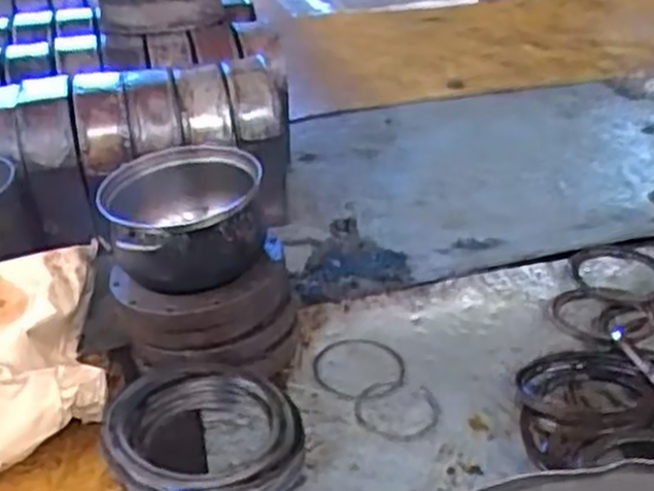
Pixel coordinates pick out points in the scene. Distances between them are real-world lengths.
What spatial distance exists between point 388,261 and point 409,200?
0.294 meters

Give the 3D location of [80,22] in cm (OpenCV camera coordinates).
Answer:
(-60.9, -55.1, 198.3)

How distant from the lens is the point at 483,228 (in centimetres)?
150.3

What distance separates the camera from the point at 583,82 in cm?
230.2

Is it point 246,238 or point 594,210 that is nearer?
point 246,238

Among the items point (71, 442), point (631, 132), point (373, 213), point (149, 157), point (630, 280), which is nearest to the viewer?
point (71, 442)

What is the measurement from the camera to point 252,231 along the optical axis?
1.051m

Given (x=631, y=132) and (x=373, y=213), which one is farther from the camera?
(x=631, y=132)

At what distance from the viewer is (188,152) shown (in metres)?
1.122

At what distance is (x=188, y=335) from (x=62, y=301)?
0.198m

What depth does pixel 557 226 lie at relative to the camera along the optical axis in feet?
4.884

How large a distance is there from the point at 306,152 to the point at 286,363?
0.807 metres

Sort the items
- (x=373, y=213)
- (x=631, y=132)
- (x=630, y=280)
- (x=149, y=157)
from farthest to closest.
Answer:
(x=631, y=132) → (x=373, y=213) → (x=630, y=280) → (x=149, y=157)

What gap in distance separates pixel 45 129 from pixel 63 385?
57.6cm

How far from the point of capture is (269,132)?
1.447m

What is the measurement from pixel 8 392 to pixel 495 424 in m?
0.604

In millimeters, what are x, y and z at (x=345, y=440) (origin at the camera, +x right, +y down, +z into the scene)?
(23, 244, 1008)

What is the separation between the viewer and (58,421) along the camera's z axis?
966 mm

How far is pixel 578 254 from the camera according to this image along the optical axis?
1.339 metres

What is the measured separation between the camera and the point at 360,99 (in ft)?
7.484

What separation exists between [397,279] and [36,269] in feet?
1.780

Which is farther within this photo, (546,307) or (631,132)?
(631,132)

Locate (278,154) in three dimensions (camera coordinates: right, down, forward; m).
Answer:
(-0.089, -0.167, 1.473)
